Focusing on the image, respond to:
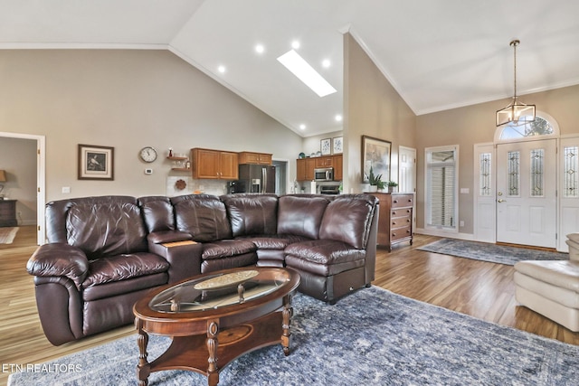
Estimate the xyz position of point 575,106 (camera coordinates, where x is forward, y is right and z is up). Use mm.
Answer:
(4699, 5004, 1518)

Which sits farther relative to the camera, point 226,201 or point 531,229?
point 531,229

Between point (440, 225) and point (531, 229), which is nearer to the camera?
point (531, 229)

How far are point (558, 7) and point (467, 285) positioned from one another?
12.2 feet

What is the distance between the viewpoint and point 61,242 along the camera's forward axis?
93.2 inches

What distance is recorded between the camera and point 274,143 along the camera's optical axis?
7855 mm

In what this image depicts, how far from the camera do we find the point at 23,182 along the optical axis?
25.9ft

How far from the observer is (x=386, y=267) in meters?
3.89

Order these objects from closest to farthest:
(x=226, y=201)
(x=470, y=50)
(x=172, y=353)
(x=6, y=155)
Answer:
(x=172, y=353) < (x=226, y=201) < (x=470, y=50) < (x=6, y=155)

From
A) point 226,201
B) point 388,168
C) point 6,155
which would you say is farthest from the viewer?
point 6,155

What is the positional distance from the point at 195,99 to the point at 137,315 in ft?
19.3

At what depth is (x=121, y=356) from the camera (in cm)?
177

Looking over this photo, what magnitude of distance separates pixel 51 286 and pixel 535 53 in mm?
6675

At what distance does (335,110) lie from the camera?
22.5ft

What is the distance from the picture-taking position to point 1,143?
298 inches

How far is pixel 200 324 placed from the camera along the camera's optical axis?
136cm

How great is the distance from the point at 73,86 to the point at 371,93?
5513mm

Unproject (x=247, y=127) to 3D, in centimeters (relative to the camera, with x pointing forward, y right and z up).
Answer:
(728, -114, 179)

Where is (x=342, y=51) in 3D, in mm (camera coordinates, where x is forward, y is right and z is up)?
(5016, 987, 2650)

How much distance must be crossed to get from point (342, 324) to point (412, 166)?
5341 millimetres

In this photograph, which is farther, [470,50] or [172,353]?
[470,50]

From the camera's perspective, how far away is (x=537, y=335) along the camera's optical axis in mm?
2045

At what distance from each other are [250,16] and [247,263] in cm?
411
